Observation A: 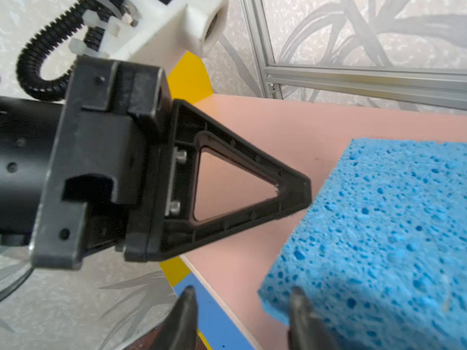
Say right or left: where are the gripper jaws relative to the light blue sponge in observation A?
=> Left
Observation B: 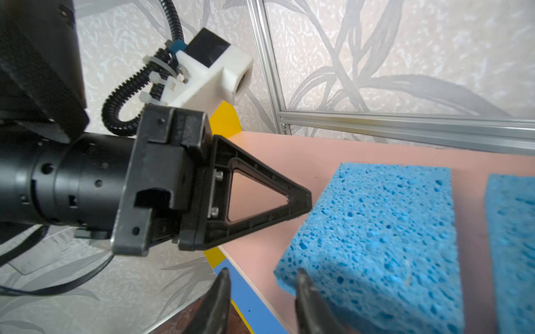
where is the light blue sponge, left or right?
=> Right
